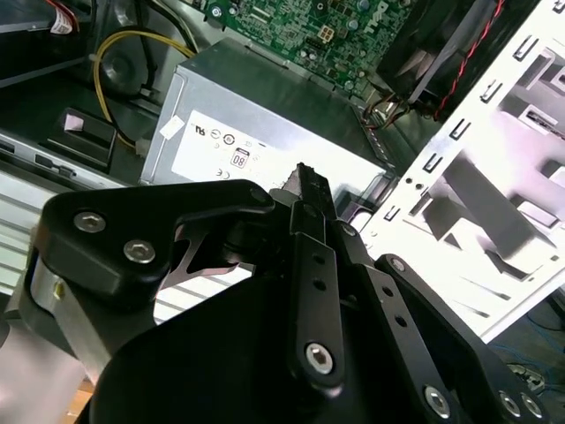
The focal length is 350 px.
depth diff the point at (x=372, y=30) - the point at (x=243, y=306) = 0.216m
estimated 3D distance, the point at (x=315, y=279) to the point at (x=78, y=193) = 0.061m
the point at (x=414, y=352) distance to camera = 0.076m
d(the point at (x=243, y=306), the point at (x=372, y=30)) = 0.291m
farther from lens, the point at (x=78, y=193) or the point at (x=452, y=114) = The point at (x=452, y=114)
distance between the point at (x=452, y=114) and the point at (x=417, y=346) = 0.139m
the point at (x=417, y=346) distance from viewpoint = 0.078m
depth reading for the point at (x=315, y=279) = 0.087m
